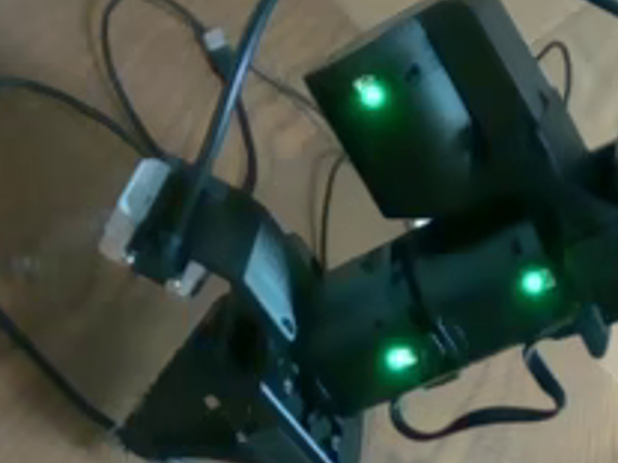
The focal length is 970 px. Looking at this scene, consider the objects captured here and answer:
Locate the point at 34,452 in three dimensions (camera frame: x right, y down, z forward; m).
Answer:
(-0.117, 0.095, 0.418)

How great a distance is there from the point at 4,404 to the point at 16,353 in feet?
0.089

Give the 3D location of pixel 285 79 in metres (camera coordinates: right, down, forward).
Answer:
(-0.017, -0.116, 0.769)

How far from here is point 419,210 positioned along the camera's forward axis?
1.112 feet

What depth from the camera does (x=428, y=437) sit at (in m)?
0.637

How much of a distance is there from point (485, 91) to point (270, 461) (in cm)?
15.8

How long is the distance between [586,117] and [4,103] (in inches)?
21.86

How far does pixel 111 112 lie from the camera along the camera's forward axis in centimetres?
58.4

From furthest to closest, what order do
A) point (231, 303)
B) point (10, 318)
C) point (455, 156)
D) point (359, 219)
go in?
1. point (359, 219)
2. point (10, 318)
3. point (231, 303)
4. point (455, 156)

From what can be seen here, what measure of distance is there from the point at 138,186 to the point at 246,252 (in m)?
0.045

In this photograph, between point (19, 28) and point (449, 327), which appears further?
point (19, 28)

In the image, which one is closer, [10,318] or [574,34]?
[10,318]

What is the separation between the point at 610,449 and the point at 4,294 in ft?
2.080

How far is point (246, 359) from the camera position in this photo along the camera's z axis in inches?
14.51

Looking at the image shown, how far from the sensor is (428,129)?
1.058 ft

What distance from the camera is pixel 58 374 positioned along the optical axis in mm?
445

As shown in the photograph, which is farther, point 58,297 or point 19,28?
point 19,28

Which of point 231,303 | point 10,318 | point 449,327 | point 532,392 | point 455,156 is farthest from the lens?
point 532,392

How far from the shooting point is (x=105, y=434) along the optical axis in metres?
0.451

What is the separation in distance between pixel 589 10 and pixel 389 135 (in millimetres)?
596

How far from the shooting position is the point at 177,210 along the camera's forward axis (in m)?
0.352

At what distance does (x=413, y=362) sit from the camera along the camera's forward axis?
35.7cm

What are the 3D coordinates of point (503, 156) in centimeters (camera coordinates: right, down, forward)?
(6.5, -2.5, 32.5)
